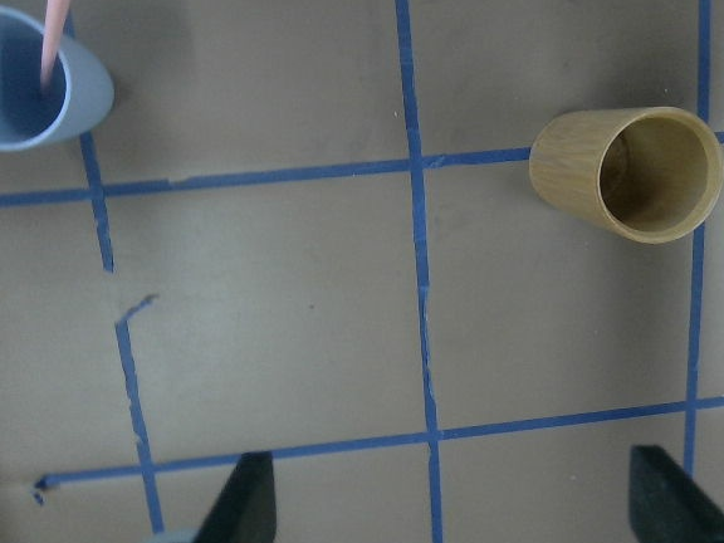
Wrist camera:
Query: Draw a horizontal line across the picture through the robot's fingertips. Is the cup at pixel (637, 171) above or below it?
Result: Above.
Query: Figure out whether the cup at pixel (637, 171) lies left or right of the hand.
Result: Right.
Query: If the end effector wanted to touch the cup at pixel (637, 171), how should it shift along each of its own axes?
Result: 6.4 inches right; 3.4 inches up; 11.6 inches forward.
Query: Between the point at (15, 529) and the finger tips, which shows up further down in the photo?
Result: The point at (15, 529).
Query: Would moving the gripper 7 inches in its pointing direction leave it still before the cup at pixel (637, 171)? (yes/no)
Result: Yes
